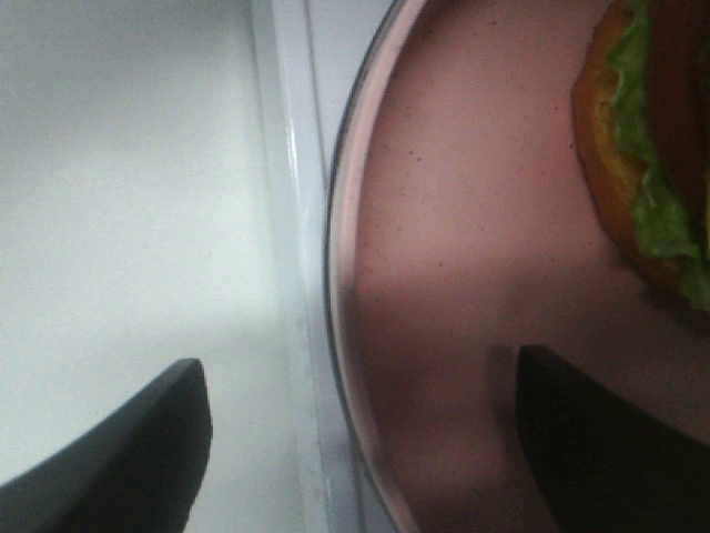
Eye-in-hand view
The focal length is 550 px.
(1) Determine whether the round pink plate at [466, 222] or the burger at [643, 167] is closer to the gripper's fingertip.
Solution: the round pink plate
